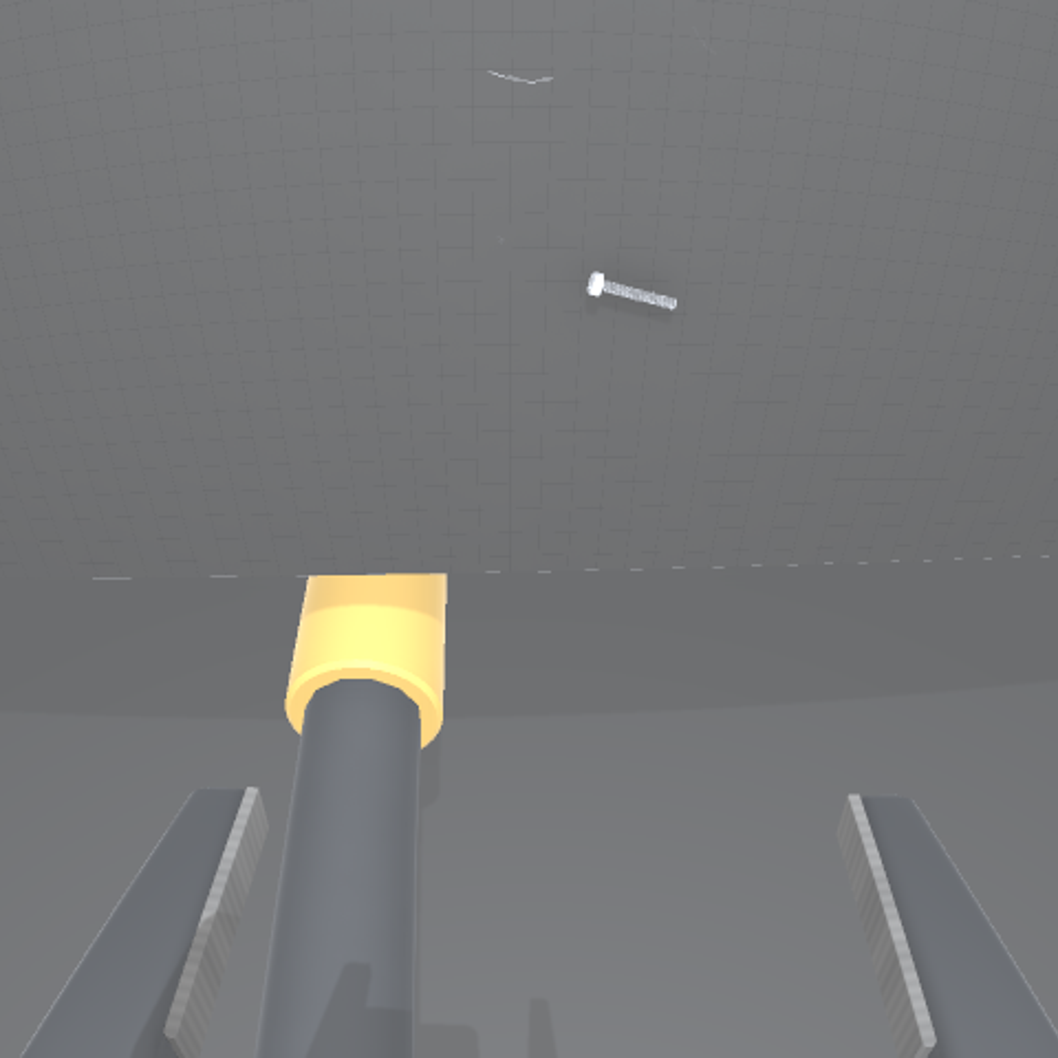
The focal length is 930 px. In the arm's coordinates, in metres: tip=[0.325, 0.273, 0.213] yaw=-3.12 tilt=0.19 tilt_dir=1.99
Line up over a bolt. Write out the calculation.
Bolt: pixel (627, 292)
Where the gripper would land: (501, 120)
Offset right in the image ≈ 0.050 m
Offset up in the image ≈ -0.071 m
Image right, in the arm's axes = (cos(yaw), sin(yaw)) = (cos(-3.12), sin(-3.12)) = (-1.000, -0.022)
Image up, in the arm's axes = (-sin(yaw), cos(yaw)) = (0.022, -1.000)
Move = offset right * image right + offset up * image up = 0.050 * (-1.000, -0.022) + (-0.071) * (0.022, -1.000) = (-0.052, 0.070) m
Goal = tip + move = (0.325, 0.273) + (-0.052, 0.070) = (0.273, 0.343) m
Distance to move = sqrt((-0.052)^2 + 0.070^2) = 0.087 m
Lined up before moving (within 0.02 m)? 0.087 >= 0.02, so no
